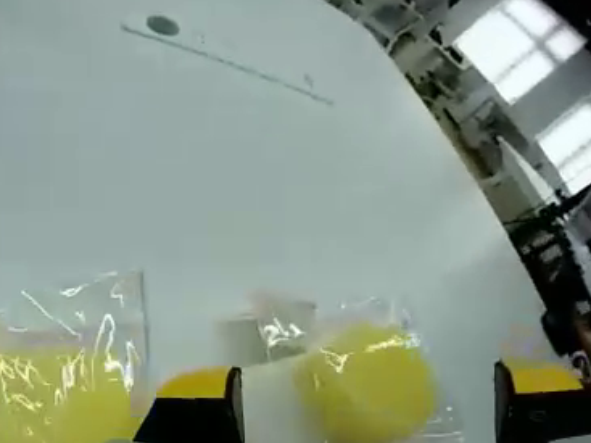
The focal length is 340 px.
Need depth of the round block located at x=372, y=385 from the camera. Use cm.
16.9 centimeters

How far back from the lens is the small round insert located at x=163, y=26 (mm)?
312 millimeters

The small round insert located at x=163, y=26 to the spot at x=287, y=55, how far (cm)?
20.0 centimeters

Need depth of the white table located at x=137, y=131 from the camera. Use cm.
22.5 centimeters

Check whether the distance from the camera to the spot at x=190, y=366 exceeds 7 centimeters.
yep

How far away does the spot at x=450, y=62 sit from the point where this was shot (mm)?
4027 millimeters

